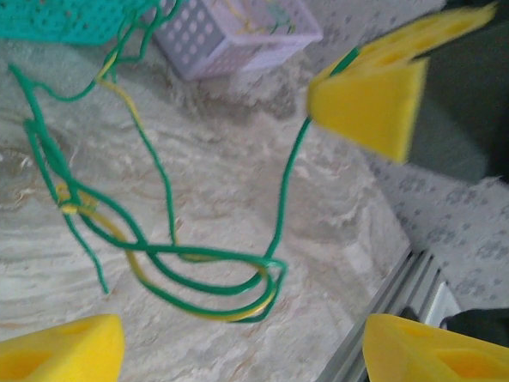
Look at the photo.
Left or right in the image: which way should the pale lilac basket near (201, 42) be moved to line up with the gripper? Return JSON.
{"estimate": "right"}

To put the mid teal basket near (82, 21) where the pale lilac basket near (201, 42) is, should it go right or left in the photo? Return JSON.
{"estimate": "right"}

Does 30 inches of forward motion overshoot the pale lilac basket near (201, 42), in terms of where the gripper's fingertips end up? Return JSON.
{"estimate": true}

